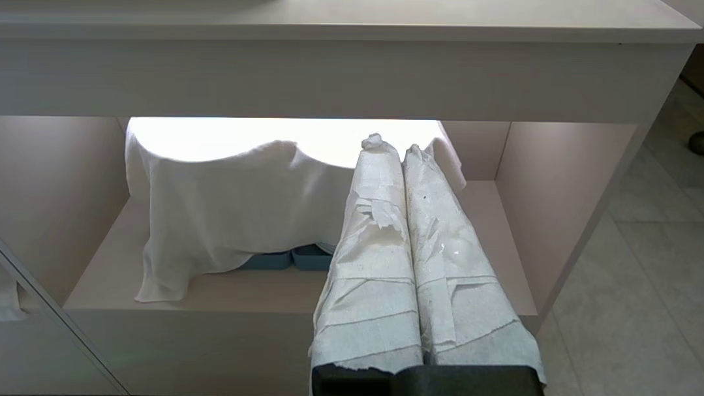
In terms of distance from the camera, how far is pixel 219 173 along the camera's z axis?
64.4 centimetres

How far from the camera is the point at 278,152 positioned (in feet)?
2.108

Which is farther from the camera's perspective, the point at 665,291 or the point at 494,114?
the point at 665,291

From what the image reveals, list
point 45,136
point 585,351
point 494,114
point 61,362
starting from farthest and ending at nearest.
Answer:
point 585,351, point 61,362, point 45,136, point 494,114

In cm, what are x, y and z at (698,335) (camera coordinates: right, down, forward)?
(94.8, 37.7, 113.2)

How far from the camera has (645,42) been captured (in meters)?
0.370

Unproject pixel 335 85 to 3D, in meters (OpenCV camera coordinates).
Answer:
(-0.017, -0.111, 0.418)

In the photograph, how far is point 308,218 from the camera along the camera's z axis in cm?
68.0

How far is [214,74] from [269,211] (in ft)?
0.993

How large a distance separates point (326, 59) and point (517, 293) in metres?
0.562

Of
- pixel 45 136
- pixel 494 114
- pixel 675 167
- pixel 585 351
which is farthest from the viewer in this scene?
pixel 675 167

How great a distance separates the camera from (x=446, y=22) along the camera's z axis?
37.5 cm

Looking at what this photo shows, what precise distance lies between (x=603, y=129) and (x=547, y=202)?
193 millimetres

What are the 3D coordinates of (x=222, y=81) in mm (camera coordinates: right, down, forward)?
(-127, -114, 417)

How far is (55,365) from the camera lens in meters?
0.888

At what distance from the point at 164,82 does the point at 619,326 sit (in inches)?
49.56

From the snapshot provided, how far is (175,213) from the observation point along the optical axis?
68.6 cm

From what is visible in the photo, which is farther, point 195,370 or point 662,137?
point 662,137

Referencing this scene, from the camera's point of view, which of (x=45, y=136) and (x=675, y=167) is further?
(x=675, y=167)

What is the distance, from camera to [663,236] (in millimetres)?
1346

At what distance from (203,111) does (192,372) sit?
661 millimetres

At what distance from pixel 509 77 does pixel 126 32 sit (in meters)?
0.358

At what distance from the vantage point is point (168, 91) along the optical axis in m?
0.427
